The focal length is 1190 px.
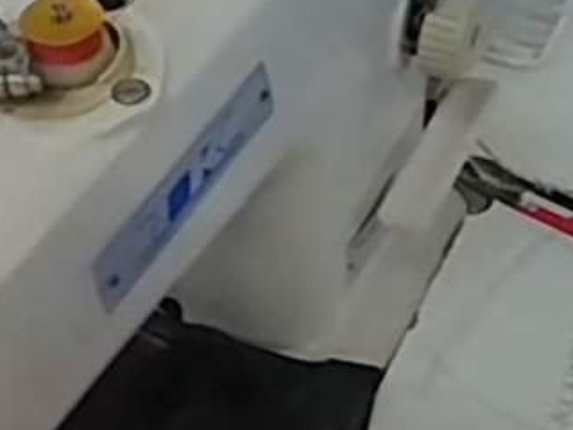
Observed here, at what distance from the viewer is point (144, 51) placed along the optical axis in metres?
0.365

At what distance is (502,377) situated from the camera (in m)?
0.549

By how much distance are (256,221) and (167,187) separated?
0.154m

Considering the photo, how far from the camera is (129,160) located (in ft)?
1.149

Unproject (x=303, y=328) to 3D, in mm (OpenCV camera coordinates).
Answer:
(8, 54, 561)

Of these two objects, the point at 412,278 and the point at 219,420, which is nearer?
the point at 219,420

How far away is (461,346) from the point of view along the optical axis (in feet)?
1.844

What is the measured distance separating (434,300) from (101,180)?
283 millimetres

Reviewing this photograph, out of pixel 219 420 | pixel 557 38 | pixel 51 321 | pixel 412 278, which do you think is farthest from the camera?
pixel 557 38

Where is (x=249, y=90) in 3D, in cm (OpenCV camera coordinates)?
(-1.2, -4.2, 40.1)

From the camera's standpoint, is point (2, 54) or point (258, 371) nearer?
point (2, 54)

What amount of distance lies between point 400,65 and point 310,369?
5.64 inches

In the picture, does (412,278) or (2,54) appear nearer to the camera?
(2,54)

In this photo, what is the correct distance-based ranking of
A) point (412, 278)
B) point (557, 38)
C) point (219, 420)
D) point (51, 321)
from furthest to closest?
point (557, 38), point (412, 278), point (219, 420), point (51, 321)

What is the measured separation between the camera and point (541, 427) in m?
0.536

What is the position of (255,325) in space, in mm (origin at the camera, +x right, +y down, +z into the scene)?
(-15, 51, 555)

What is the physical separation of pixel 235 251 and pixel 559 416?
0.534 ft

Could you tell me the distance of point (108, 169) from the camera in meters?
0.344

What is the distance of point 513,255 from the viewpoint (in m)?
0.609

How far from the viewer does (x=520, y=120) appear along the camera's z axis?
724 millimetres

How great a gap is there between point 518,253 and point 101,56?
1.027ft

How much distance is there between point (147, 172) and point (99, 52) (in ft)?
0.128

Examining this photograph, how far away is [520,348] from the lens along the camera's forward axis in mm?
562
